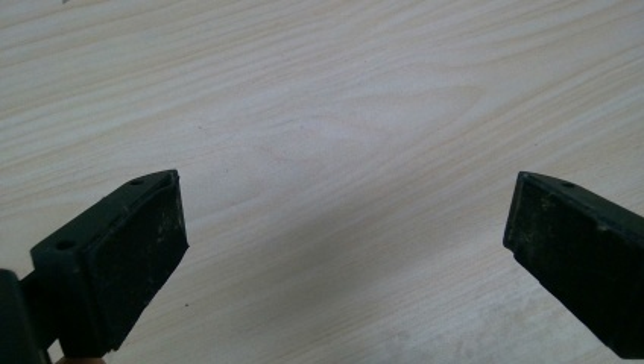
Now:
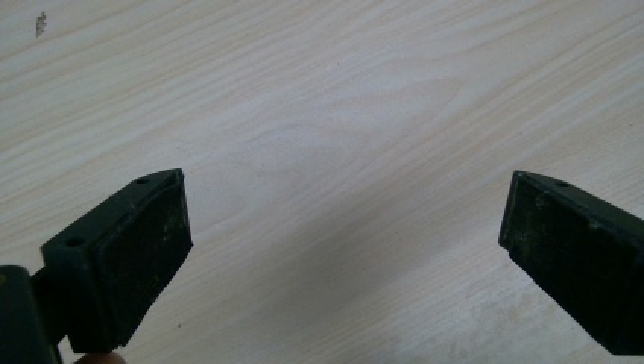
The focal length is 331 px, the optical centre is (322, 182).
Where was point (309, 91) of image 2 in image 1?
[334, 85]
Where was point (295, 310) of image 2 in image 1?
[306, 298]
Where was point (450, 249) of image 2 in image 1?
[462, 250]
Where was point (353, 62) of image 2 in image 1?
[379, 61]
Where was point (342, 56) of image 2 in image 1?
[369, 54]
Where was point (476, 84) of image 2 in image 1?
[496, 94]
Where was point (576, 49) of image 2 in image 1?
[591, 71]
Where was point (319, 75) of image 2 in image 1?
[346, 70]
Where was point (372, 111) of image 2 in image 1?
[395, 110]
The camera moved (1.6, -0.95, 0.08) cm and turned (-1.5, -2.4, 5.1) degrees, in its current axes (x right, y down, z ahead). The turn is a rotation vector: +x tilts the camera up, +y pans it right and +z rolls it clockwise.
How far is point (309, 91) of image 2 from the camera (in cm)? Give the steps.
Match in image 1: (334, 85)
Lens distortion: small
Corrected for the turn = (334, 85) rotated by (1.5, 2.4, -5.1) degrees = (339, 74)
Parallax in x = 339 - 309 = 30 px
Pixels from centre = 339 - 322 = 17 px
Depth = (focal length * move right - pixels from centre * move ahead) / parallax = (331 * 1.6 - 17 * 0.08) / 30 = (529.6 - 1.36) / 30 = 528.24 / 30 = 17.6 cm
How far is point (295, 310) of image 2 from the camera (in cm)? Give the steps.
Match in image 1: (306, 298)
Lens distortion: small
Corrected for the turn = (306, 298) rotated by (1.5, 2.4, -5.1) degrees = (330, 289)
Parallax in x = 330 - 295 = 35 px
Pixels from centre = 330 - 322 = 8 px
Depth = (focal length * move right - pixels from centre * move ahead) / parallax = (331 * 1.6 - 8 * 0.08) / 35 = (529.6 - 0.64) / 35 = 528.96 / 35 = 15.1 cm
